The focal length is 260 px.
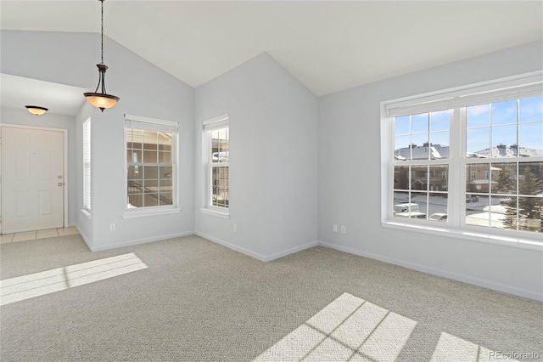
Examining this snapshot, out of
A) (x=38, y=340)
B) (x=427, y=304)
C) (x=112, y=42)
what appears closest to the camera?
(x=38, y=340)

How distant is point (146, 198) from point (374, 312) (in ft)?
13.4

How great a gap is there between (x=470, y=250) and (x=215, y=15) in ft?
13.1

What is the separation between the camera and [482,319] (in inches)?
87.4

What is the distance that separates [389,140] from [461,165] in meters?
0.92

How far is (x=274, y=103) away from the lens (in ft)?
12.2

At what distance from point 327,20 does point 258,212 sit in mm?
2489

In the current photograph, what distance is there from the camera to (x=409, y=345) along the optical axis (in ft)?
6.23

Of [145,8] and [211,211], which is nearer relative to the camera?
[145,8]

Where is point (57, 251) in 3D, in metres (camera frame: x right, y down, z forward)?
(-3.30, 1.09, 4.06)

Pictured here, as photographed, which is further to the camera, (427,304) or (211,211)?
(211,211)

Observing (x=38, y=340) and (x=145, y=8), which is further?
(x=145, y=8)

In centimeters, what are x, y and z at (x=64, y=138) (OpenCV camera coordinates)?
(-444, -92, 567)

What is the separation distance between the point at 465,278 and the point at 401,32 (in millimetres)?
2776

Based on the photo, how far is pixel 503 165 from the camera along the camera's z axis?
289cm

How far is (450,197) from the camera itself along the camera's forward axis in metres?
3.23

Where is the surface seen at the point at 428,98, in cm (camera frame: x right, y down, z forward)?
(194, -101, 327)

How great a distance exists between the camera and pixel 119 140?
4.33m

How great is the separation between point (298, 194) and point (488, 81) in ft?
8.57

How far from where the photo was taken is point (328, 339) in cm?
197

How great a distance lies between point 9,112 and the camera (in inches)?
199

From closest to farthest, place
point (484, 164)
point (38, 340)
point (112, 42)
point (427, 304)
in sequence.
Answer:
point (38, 340)
point (427, 304)
point (484, 164)
point (112, 42)

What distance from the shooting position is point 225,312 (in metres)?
2.34
